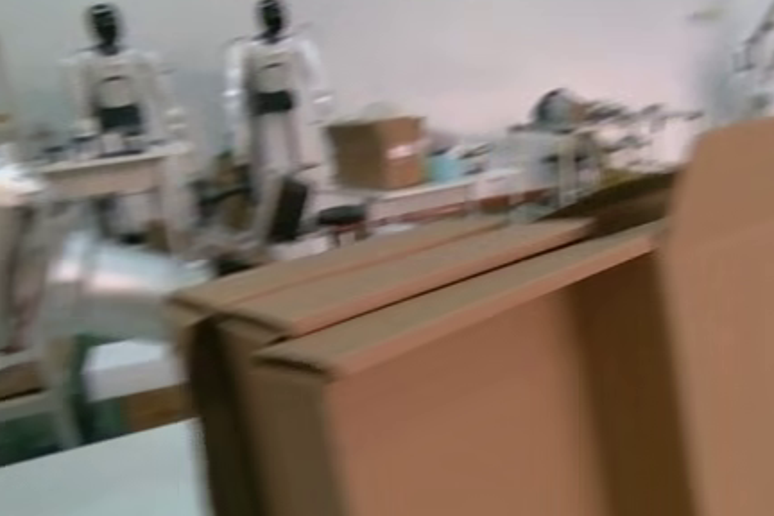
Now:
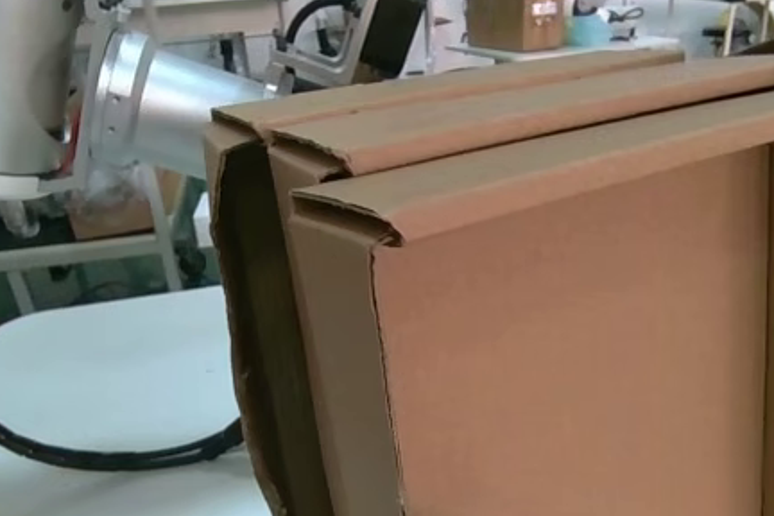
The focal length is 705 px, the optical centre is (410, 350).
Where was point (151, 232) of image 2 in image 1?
[39, 391]
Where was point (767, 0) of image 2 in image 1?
[591, 131]
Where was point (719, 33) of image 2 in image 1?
[555, 159]
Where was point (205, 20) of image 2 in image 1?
[82, 183]
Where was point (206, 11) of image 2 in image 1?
[83, 175]
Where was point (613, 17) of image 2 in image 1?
[465, 154]
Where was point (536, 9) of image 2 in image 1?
[393, 153]
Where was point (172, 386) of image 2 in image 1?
out of view
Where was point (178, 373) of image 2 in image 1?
out of view
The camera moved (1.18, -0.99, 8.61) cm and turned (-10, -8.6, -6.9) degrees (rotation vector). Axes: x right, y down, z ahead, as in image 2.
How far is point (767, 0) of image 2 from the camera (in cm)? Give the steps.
Match in image 1: (591, 131)
Lens distortion: small
Without the rotation = (591, 131) rotated by (10, 8.6, 6.9) degrees = (765, 4)
Disparity in y = 4 - 0 = 4 px, too small to triangulate
Depth by eye: about 392.1 cm
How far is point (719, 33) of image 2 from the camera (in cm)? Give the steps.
Match in image 1: (555, 159)
Lens distortion: small
Without the rotation = (555, 159) rotated by (10, 8.6, 6.9) degrees = (716, 34)
Disparity in x = 716 - 719 = -3 px, too small to triangulate
Depth by eye: about 437.2 cm
